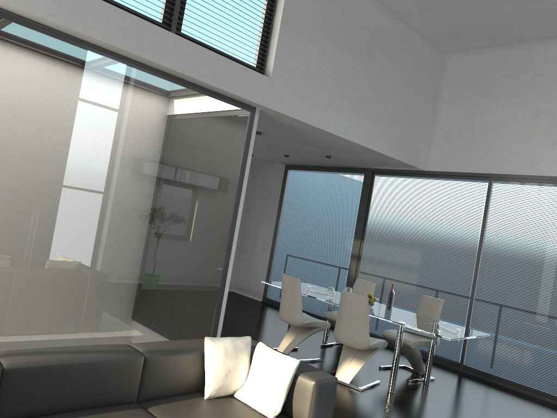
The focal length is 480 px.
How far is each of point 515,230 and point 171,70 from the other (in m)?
4.73

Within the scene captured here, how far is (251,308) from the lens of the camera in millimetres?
8395

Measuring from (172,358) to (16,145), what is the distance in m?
1.96

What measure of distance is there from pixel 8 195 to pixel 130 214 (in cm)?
97

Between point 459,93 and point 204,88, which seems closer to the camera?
point 204,88

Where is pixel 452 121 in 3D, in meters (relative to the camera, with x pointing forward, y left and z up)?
(7.07, -2.55, 1.28)

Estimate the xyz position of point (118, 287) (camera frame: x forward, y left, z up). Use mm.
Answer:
(4188, 1391, -682)

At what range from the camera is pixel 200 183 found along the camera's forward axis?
15.3 ft

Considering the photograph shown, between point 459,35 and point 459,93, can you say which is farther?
point 459,93

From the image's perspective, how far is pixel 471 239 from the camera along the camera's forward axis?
663 centimetres

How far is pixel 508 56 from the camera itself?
21.7ft

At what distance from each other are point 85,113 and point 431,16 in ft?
15.0

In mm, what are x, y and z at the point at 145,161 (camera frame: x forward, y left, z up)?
(4252, 1172, 415)

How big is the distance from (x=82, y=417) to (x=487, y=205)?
570 centimetres

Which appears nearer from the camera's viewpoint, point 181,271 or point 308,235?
point 181,271

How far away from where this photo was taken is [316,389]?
9.42 feet

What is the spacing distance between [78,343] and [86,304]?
12.8 inches

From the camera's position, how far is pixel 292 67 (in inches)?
203

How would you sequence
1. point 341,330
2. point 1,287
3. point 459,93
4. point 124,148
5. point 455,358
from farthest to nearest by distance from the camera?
point 459,93
point 455,358
point 341,330
point 124,148
point 1,287

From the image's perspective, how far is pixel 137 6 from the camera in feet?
13.4

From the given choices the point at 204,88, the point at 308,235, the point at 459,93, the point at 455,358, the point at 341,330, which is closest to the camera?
the point at 204,88

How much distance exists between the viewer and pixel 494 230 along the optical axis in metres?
6.43

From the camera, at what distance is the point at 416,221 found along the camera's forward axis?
7262 millimetres
